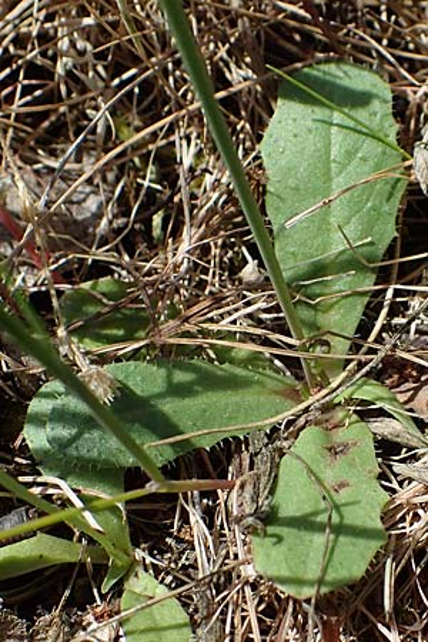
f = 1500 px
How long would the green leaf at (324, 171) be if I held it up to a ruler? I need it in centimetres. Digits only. 5.7
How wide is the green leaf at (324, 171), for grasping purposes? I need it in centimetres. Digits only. 2.5
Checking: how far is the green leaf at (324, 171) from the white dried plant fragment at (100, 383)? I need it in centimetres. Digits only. 5.9
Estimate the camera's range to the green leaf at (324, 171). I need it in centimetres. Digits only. 27.5
